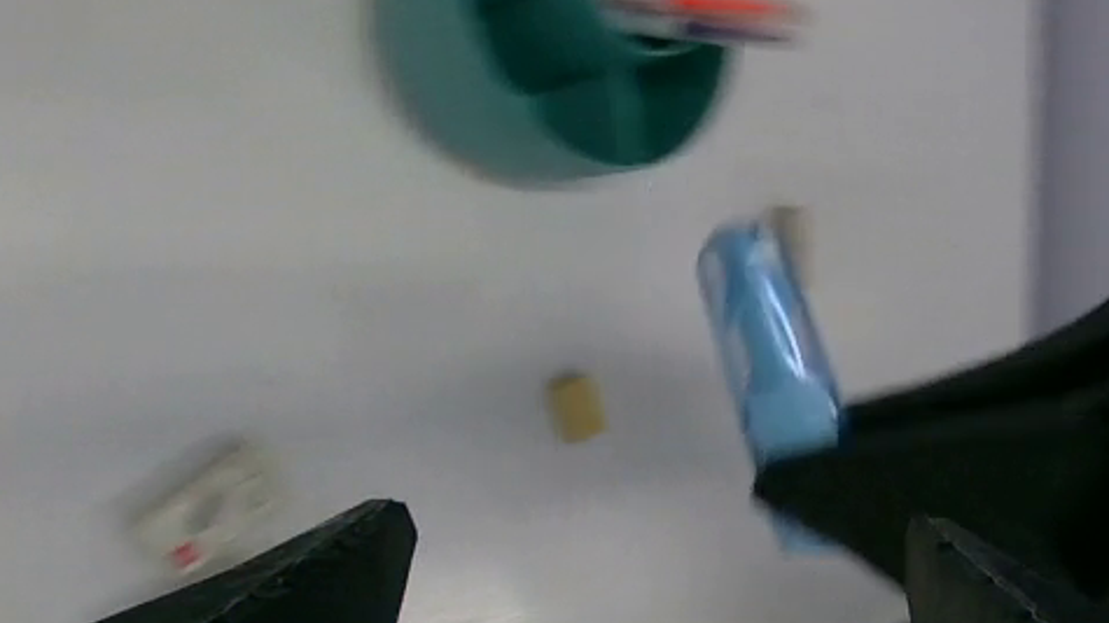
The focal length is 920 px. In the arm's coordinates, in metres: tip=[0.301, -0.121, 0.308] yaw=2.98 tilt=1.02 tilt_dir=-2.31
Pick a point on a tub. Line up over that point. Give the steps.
Tub: pixel (444, 54)
Going straight down, the gripper lands at: (191, 410)
Offset right in the picture ≈ 0.080 m
Offset up in the picture ≈ 0.142 m
Picture right, in the arm's axes = (cos(yaw), sin(yaw)) = (cos(2.98), sin(2.98)) = (-0.987, 0.161)
Picture up, in the arm's axes = (-sin(yaw), cos(yaw)) = (-0.161, -0.987)
Move = offset right * picture right + offset up * picture up = 0.080 * (-0.987, 0.161) + 0.142 * (-0.161, -0.987) = (-0.102, -0.127) m
Target = tip + move = (0.301, -0.121) + (-0.102, -0.127) = (0.199, -0.248) m
Distance to move = sqrt((-0.102)^2 + (-0.127)^2) = 0.163 m
Lined up to begin with (within 0.02 m)? 0.163 >= 0.02, so no
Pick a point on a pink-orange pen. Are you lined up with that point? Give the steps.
Pink-orange pen: pixel (692, 10)
Going straight down, the gripper lands at: (191, 410)
Offset right in the picture ≈ 0.161 m
Offset up in the picture ≈ 0.163 m
Picture right, in the arm's axes = (cos(yaw), sin(yaw)) = (cos(2.98), sin(2.98)) = (-0.987, 0.161)
Picture up, in the arm's axes = (-sin(yaw), cos(yaw)) = (-0.161, -0.987)
Move = offset right * picture right + offset up * picture up = 0.161 * (-0.987, 0.161) + 0.163 * (-0.161, -0.987) = (-0.185, -0.135) m
Target = tip + move = (0.301, -0.121) + (-0.185, -0.135) = (0.116, -0.256) m
Distance to move = sqrt((-0.185)^2 + (-0.135)^2) = 0.229 m
Lined up (within 0.02 m)? 0.229 >= 0.02, so no
